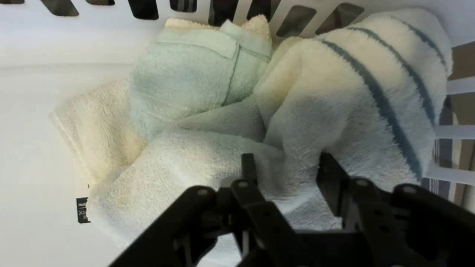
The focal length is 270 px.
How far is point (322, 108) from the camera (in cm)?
16.3
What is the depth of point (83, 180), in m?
0.267
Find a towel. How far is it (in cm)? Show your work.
Position in the image: (102, 121)
Endpoints: (65, 141), (267, 23)
Size in pixels = √((267 - 65)² + (141 - 23)²) = 234 px
Actual size ≈ 20.8 cm
Distance = focal length × actual size / size in pixels = 270 × 20.8 / 234 = 24.0 cm
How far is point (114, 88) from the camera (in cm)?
25.5
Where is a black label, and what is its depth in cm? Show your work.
Position in the image: (81, 221)
Endpoints: (81, 197), (84, 222)
Size in pixels = √((84 - 81)² + (222 - 197)²) = 25 px
Actual size ≈ 2.6 cm
Distance = focal length × actual size / size in pixels = 270 × 2.6 / 25 = 28.1 cm
